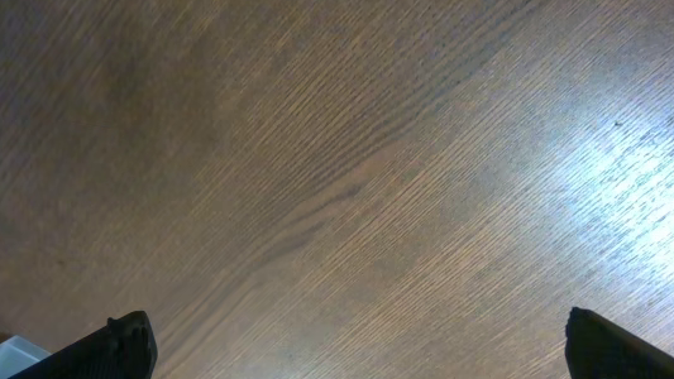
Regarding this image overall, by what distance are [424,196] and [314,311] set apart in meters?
0.113

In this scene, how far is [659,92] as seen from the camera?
228mm

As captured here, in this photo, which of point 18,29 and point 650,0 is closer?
point 650,0

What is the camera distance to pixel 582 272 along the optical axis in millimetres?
263

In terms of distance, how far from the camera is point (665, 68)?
224 mm

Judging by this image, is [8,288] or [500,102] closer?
[500,102]

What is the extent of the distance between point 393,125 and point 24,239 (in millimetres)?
272

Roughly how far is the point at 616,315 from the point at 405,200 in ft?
0.542

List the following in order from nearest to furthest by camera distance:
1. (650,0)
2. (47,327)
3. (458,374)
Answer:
1. (650,0)
2. (458,374)
3. (47,327)

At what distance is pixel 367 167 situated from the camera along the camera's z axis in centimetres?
25.7

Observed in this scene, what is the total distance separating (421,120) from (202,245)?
16.8cm

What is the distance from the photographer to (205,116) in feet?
0.848

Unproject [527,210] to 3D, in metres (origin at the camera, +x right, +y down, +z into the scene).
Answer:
(0.121, 0.013, 0.255)

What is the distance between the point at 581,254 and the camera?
26.0 centimetres

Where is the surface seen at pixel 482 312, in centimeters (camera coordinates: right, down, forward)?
(10.0, 8.5, 27.8)

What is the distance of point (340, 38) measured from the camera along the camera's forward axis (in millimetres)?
237

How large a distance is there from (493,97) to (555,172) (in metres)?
0.061

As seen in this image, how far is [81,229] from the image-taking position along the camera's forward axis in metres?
0.290

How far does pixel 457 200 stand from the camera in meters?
0.258

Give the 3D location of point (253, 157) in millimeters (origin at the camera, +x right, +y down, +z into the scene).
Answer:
(-53, -21, 263)

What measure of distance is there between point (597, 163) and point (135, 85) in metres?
0.288

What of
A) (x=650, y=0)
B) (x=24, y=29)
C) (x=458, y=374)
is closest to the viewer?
(x=650, y=0)

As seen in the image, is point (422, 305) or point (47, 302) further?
point (47, 302)
